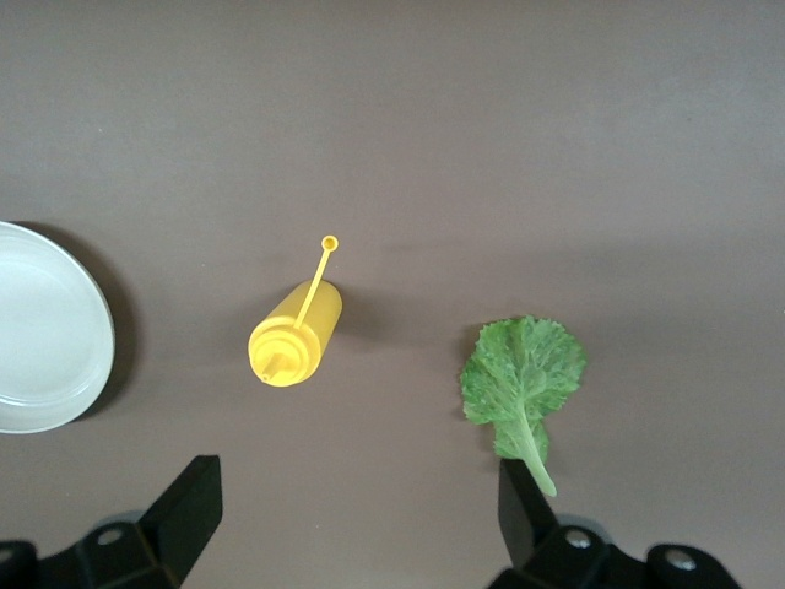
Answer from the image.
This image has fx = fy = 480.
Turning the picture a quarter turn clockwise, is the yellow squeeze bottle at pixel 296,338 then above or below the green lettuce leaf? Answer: Above.
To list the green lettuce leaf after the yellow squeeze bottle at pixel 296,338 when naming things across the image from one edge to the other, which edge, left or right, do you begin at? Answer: Left.
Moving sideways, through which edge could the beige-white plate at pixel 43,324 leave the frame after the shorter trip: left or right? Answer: Left.
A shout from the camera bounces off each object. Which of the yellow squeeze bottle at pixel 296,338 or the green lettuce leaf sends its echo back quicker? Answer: The yellow squeeze bottle.
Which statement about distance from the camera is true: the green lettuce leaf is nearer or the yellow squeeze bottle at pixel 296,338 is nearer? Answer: The yellow squeeze bottle is nearer.
